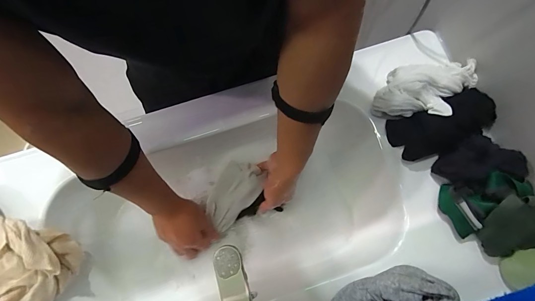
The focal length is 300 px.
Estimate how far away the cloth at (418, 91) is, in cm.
52.9
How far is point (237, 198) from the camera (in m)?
0.594
